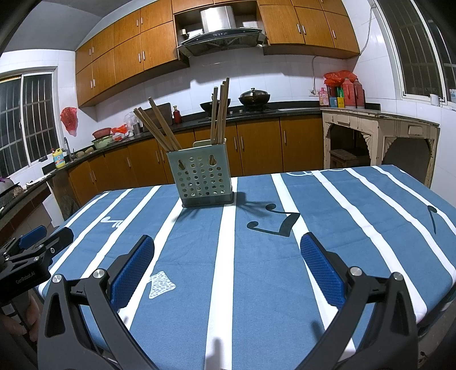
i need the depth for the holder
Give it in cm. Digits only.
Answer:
39.8
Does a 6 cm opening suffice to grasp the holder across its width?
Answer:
no
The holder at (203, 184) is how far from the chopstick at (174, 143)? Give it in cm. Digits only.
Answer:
11.2
